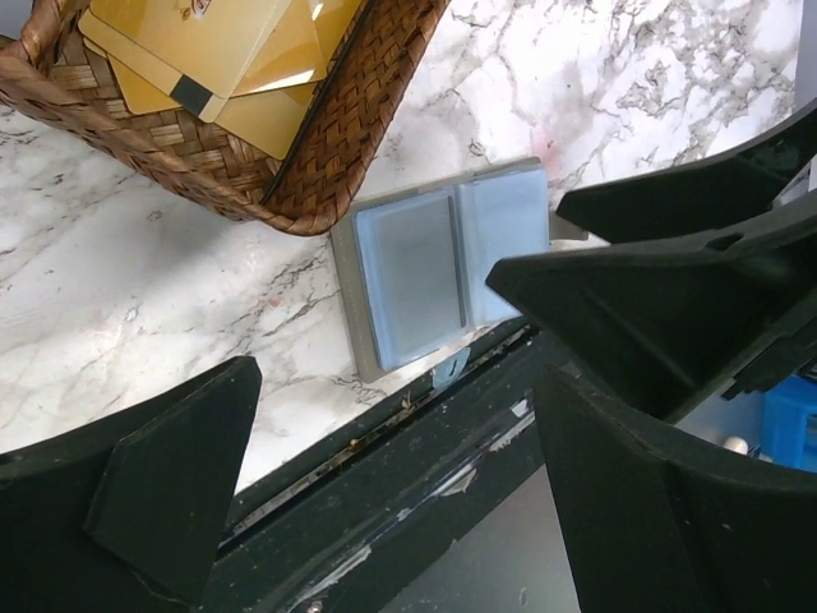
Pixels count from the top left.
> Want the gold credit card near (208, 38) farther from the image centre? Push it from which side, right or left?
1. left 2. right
2. right
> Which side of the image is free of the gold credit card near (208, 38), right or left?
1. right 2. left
1. right
